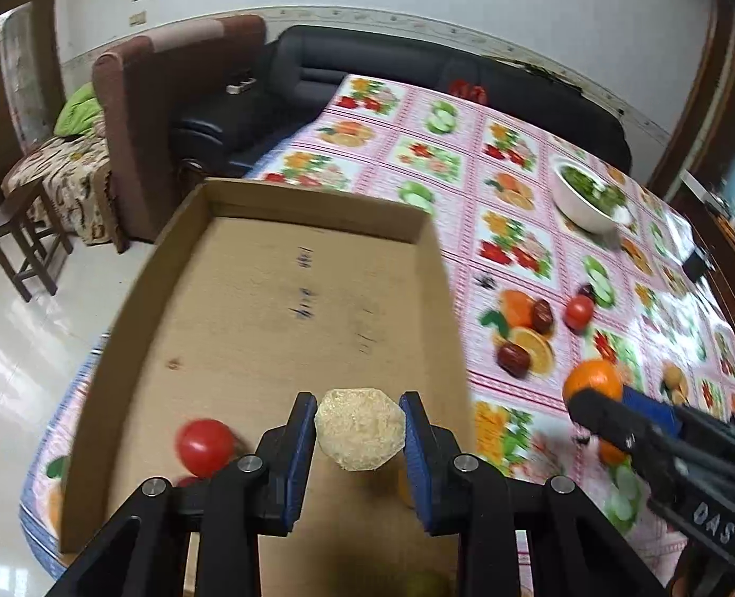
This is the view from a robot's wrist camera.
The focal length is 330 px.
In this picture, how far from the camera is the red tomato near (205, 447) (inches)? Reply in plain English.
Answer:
That's 5.0in.
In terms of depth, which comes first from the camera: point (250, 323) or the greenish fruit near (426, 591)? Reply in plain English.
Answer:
the greenish fruit near (426, 591)
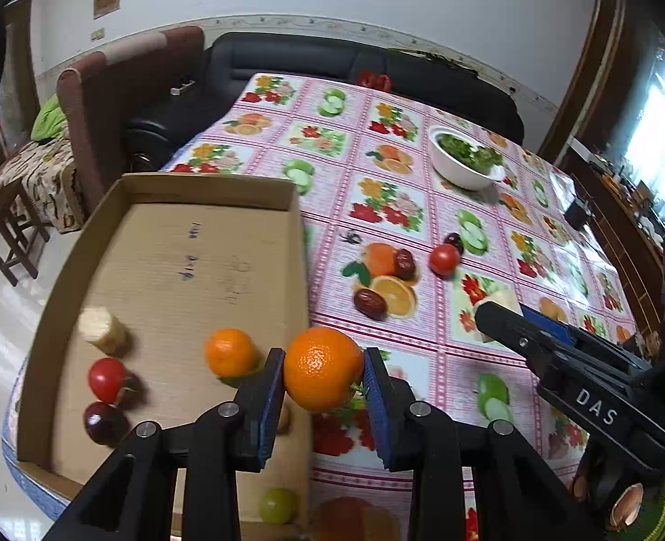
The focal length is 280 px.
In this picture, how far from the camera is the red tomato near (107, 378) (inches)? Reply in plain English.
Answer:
That's 4.9in.
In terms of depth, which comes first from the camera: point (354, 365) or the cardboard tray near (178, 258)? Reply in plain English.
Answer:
point (354, 365)
